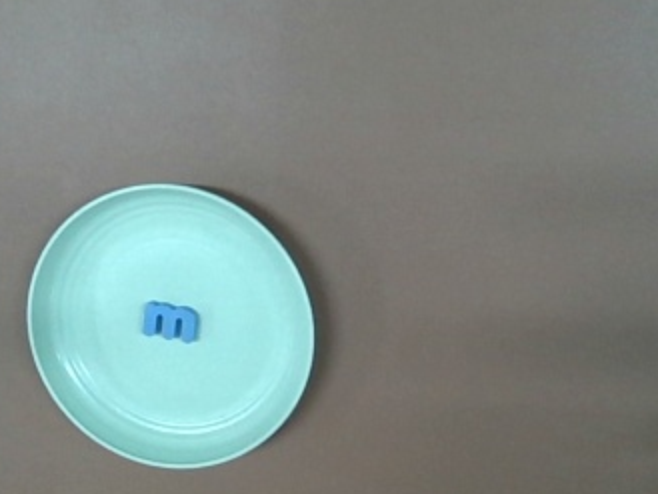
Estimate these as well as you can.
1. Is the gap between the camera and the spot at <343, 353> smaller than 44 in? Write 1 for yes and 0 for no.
1
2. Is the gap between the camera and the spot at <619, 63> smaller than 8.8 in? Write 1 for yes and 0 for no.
0
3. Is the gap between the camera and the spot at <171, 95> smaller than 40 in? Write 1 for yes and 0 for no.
1
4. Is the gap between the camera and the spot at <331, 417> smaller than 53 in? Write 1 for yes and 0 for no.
1
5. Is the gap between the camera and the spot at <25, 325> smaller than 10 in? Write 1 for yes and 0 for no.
0
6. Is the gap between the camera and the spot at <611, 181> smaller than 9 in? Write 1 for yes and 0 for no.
0
